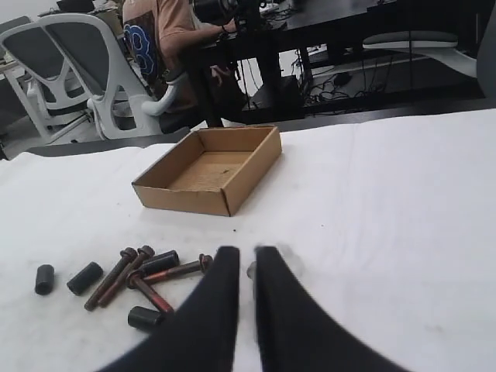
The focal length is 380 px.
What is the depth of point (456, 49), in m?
1.091
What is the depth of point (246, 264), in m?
0.375
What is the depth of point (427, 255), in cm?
32.6
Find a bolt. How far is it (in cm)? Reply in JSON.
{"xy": [145, 252], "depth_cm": 41.2}
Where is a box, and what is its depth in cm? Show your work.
Location: (212, 170)
Endpoints: (146, 171), (267, 171)
Size in pixels = 267 - 146 = 121 px
True size ≈ 16.6 cm
Depth = focal length * true size / size in pixels = 380 * 16.6 / 121 = 52.1 cm
